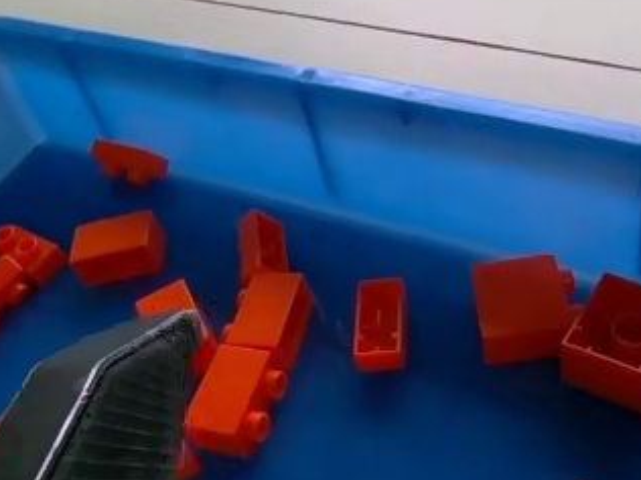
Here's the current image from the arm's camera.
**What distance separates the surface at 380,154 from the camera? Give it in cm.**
Looks like 26.6 cm.

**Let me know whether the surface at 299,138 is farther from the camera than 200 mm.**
Yes

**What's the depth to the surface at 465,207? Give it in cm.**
Depth: 26.0 cm.

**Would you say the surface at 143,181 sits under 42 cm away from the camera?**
Yes

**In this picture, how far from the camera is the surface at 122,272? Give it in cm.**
Close to 30.5 cm.

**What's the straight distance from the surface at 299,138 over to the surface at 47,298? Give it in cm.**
That's roughly 11.5 cm.

